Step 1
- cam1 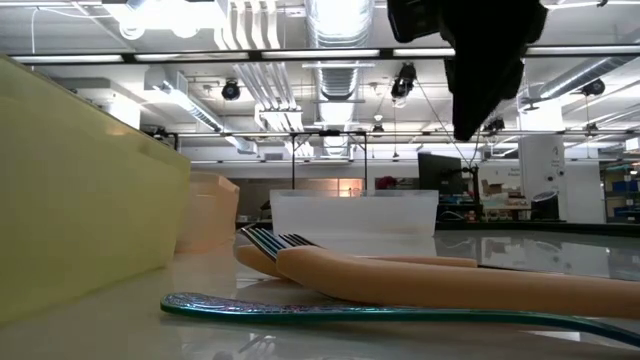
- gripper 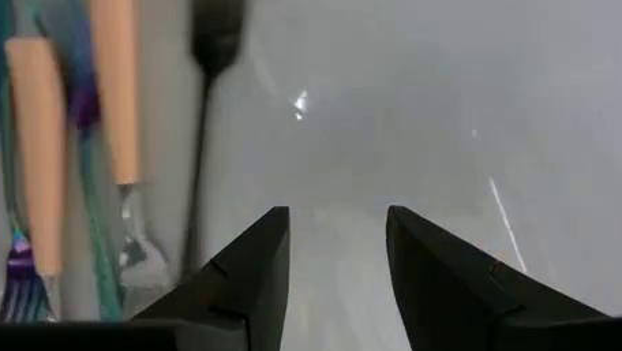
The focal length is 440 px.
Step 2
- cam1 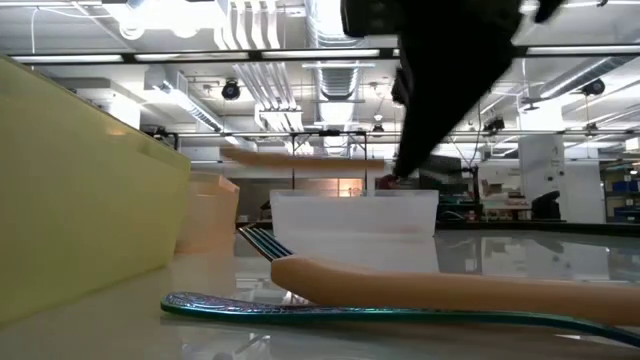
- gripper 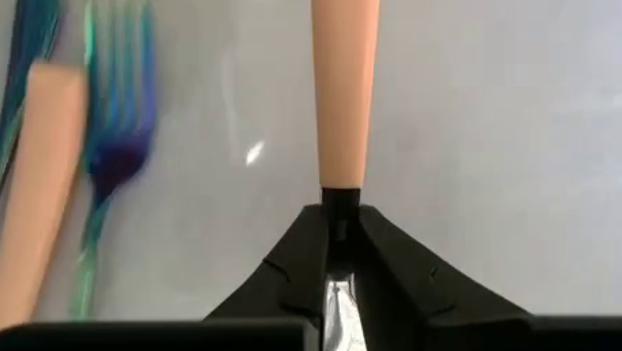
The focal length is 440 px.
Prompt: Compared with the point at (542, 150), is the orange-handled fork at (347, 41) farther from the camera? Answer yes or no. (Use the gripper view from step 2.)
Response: no

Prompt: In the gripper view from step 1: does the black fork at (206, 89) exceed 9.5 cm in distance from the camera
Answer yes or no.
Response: yes

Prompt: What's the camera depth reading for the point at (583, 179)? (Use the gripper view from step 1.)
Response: It's roughly 18.8 cm from the lens.

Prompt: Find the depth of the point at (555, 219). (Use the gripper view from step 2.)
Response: Roughly 16.6 cm.

